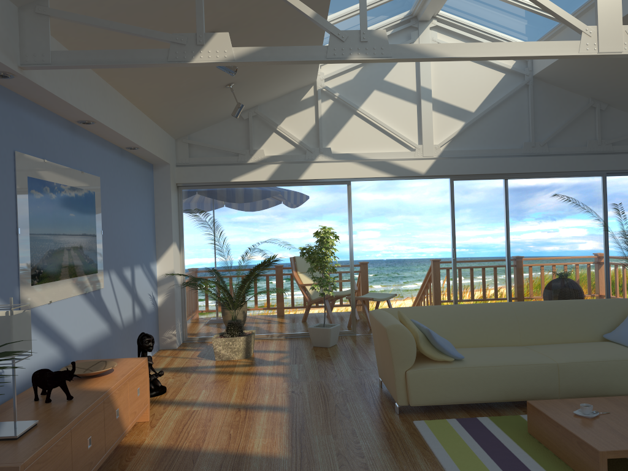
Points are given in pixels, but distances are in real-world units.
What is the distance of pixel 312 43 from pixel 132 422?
151 inches

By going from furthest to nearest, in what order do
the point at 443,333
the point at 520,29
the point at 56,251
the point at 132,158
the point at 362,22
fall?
1. the point at 520,29
2. the point at 132,158
3. the point at 443,333
4. the point at 56,251
5. the point at 362,22

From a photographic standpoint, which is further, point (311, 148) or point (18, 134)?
point (311, 148)

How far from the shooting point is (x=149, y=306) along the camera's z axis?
6.09 meters

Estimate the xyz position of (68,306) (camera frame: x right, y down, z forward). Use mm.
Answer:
(-1748, 505, 3880)

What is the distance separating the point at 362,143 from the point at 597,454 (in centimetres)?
495

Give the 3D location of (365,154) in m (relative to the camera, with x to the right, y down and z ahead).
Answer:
(0.65, -1.03, 6.92)

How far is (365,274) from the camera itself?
352 inches

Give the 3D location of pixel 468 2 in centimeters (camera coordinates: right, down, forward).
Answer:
(182, -275, 642)

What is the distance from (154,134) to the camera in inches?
227

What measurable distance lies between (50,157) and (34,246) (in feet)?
2.18

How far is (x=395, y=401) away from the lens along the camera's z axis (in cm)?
417

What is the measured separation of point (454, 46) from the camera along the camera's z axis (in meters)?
2.98

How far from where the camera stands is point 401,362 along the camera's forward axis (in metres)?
3.84

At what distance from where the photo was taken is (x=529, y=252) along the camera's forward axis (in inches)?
277

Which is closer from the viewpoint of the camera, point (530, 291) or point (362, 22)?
point (362, 22)

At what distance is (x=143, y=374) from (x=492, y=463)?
2.34 meters

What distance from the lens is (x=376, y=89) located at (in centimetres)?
698

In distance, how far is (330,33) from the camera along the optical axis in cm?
294

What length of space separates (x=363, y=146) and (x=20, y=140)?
4.46m

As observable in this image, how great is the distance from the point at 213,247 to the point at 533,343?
157 inches

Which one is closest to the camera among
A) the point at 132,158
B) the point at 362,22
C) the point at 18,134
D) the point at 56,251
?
the point at 362,22

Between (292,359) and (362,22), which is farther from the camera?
(292,359)
